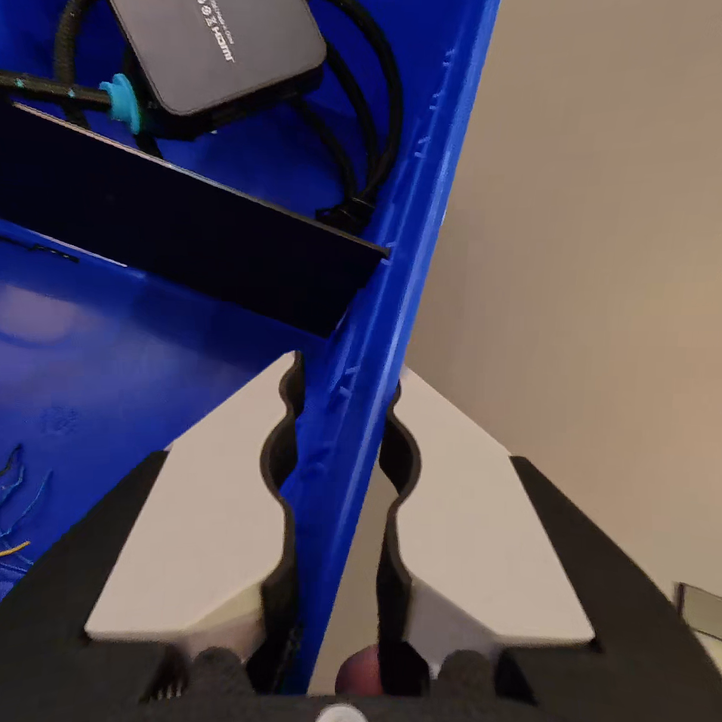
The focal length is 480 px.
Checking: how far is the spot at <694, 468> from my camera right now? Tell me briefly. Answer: Maybe 24.8 centimeters.
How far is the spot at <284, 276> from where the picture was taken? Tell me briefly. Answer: Looks like 18.5 centimeters.
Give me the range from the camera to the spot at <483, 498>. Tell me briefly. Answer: Somewhere near 8.4 centimeters.
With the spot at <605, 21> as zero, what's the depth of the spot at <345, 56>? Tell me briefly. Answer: Estimated -11.7 centimeters.
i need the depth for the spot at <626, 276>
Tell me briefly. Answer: Looks like 28.5 centimeters.
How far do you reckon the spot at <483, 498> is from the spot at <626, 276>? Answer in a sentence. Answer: It comes to 24.9 centimeters.
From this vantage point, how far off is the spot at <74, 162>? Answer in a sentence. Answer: It's roughly 16.1 centimeters from the lens.
